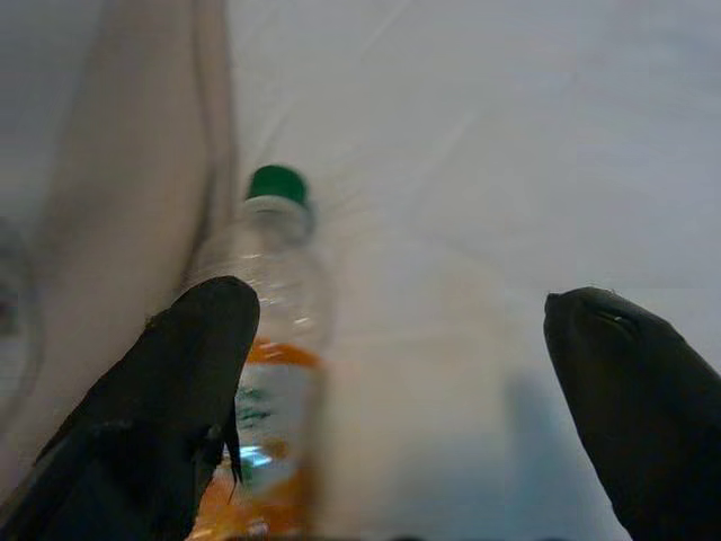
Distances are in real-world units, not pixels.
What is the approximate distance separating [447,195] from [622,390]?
0.14 meters

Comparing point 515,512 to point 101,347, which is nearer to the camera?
point 515,512

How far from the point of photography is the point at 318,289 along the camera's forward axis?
204mm

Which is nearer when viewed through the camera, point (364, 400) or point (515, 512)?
point (515, 512)

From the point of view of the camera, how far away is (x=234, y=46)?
1.055 feet

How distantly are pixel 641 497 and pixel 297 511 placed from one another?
109 mm

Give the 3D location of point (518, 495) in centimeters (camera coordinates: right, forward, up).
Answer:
(4.9, 14.2, -6.8)

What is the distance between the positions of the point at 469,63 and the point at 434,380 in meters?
0.17

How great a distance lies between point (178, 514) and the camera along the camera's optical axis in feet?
0.21

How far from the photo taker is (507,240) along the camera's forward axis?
18.8cm

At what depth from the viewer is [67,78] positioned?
22.0 centimetres

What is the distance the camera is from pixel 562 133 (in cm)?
20.6

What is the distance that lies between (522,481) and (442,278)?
79 millimetres

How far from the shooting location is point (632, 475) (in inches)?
2.76

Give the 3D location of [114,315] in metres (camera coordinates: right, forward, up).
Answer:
(-0.096, 0.179, -0.016)

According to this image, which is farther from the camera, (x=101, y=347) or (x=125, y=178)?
(x=125, y=178)

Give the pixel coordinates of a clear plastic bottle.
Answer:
(274,338)

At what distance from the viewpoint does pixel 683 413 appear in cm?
6.3
